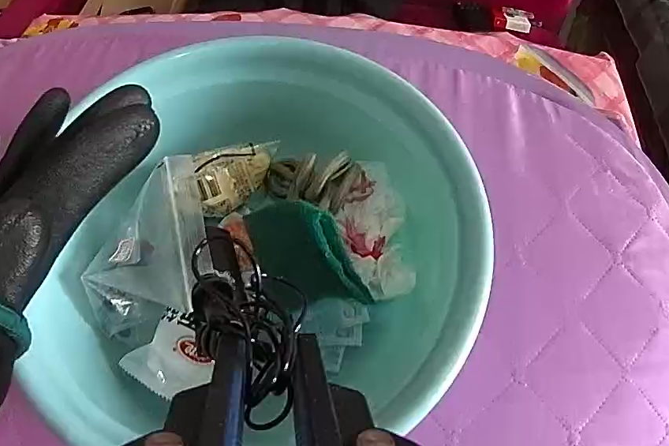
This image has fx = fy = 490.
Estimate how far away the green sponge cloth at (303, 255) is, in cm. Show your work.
True span ≈ 6.1 cm
Endpoints: (276, 201), (324, 297)
Apparent span = sqrt((324 - 276)^2 + (297 - 201)^2) = 107 px
Distance from the camera = focal length * true span / apparent span = 490 * 6.1 / 107 = 27.9 cm
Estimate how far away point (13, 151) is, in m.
0.167
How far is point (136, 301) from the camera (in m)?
0.280
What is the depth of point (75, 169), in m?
0.145
